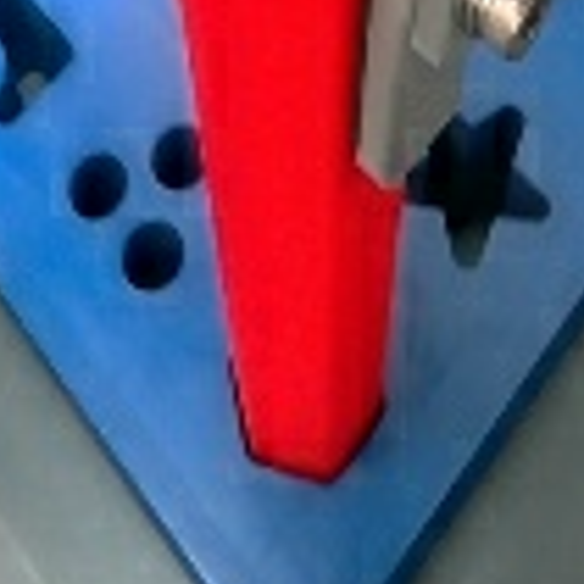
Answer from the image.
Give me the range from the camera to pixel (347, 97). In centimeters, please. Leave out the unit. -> 13.2
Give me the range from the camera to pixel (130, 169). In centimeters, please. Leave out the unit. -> 26.4
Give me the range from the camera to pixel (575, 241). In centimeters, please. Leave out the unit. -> 24.9
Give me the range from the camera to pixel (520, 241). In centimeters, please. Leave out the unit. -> 25.0
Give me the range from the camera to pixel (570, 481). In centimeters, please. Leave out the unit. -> 27.5
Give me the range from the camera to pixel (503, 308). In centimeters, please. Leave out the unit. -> 24.4
